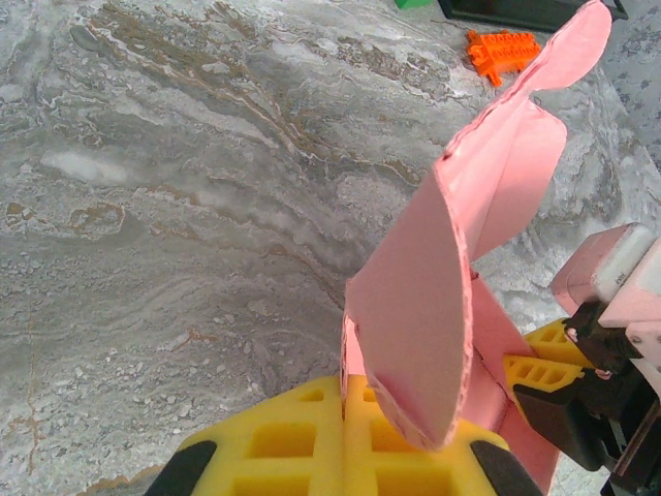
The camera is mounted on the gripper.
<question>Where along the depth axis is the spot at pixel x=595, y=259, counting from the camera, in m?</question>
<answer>0.16 m</answer>
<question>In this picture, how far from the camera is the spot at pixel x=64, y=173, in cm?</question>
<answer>18 cm</answer>
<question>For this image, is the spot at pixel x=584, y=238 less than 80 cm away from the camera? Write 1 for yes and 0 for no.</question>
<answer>1</answer>
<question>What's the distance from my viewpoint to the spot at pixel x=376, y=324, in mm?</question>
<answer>69 mm</answer>
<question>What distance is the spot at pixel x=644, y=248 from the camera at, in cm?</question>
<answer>15 cm</answer>
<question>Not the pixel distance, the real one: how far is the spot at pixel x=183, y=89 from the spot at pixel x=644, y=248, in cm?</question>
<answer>23 cm</answer>
